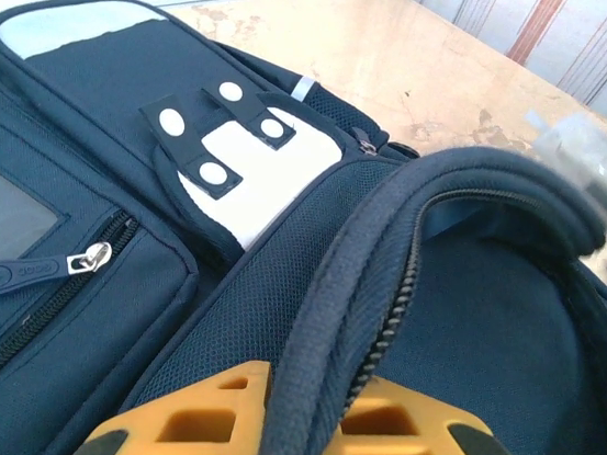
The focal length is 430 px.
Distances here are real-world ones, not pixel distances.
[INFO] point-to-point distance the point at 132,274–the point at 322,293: 117 millimetres
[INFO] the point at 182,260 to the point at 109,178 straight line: 52 millimetres
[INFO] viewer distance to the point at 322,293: 70 millimetres
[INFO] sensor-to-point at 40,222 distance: 166 millimetres
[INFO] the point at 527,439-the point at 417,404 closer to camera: the point at 417,404
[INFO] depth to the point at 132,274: 164 millimetres
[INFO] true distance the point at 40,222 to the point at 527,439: 200 millimetres
